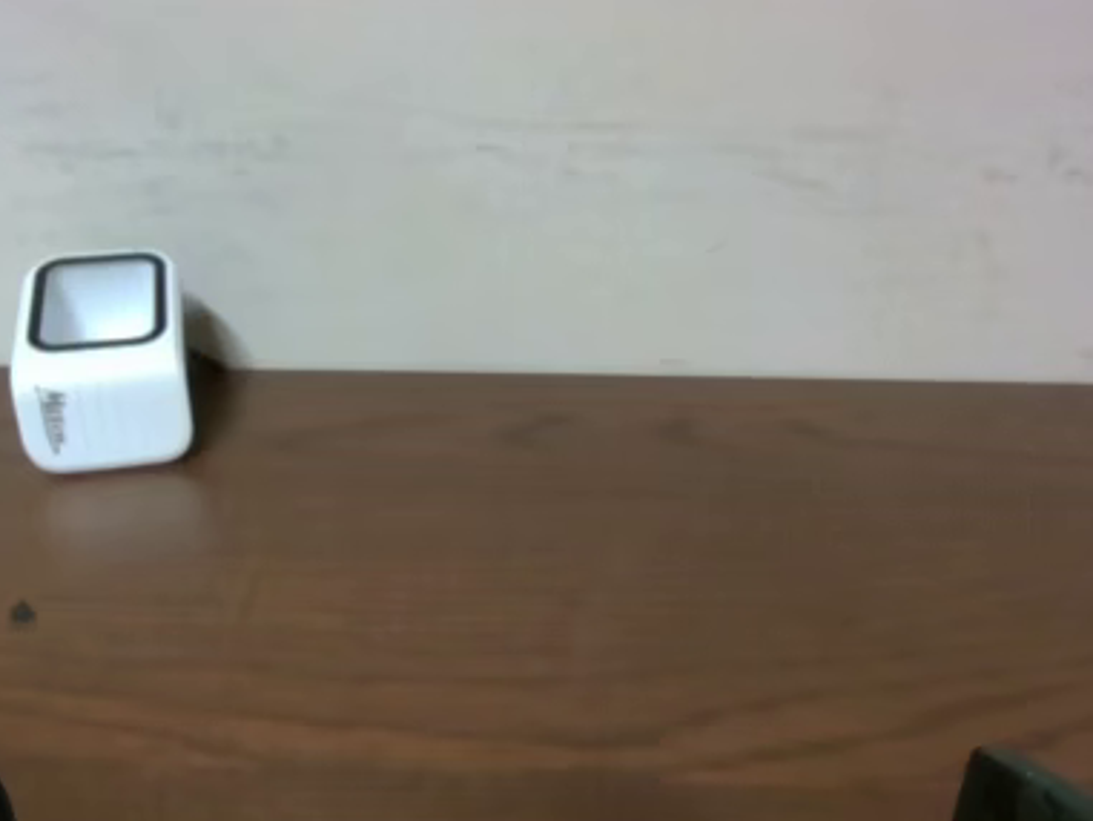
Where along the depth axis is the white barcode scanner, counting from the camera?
Around 18.6 inches.

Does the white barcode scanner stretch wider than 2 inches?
Yes.

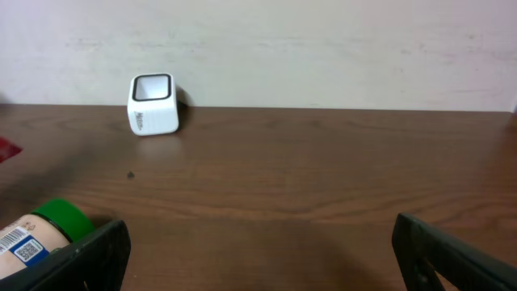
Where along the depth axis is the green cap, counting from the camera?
Around 9.5 inches.

